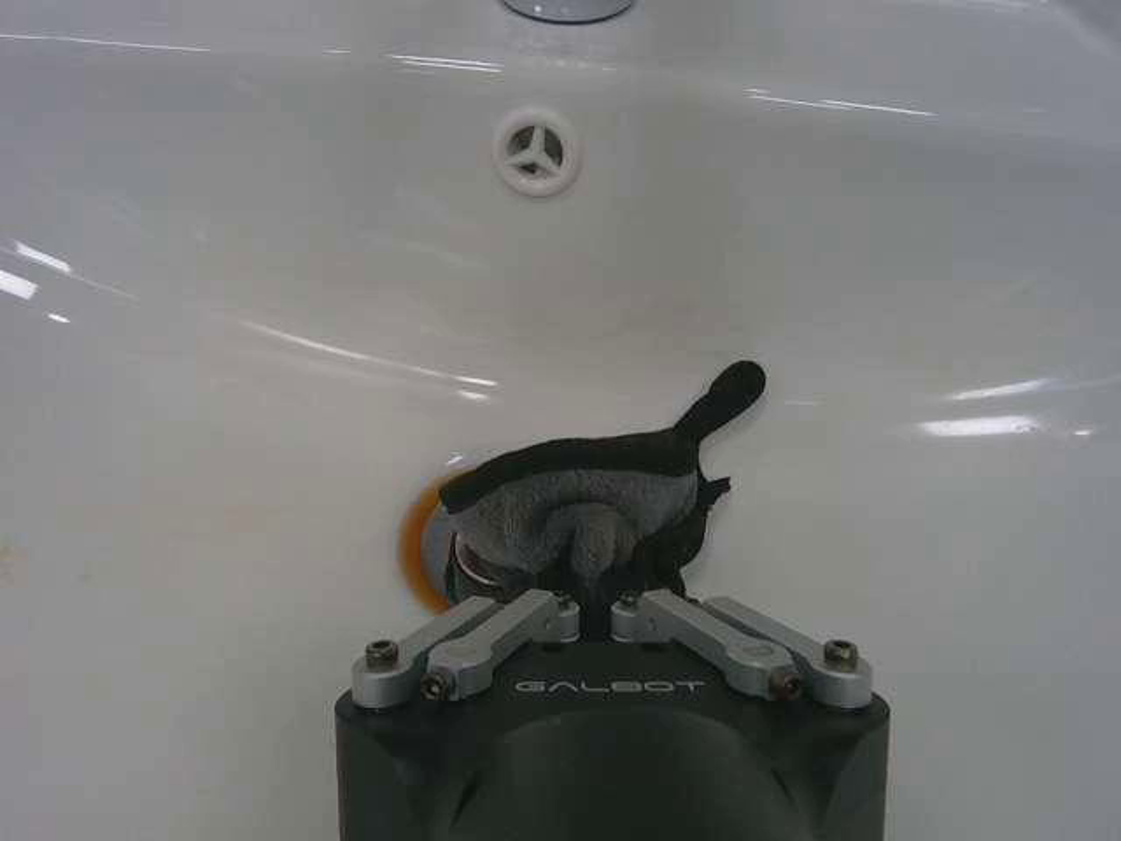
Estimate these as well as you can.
Side to side, the width of the drain at [535, 139] is about 2.8 cm.
Depth-wise, of the drain at [535, 139] and the white washbasin, the nearer is the drain.
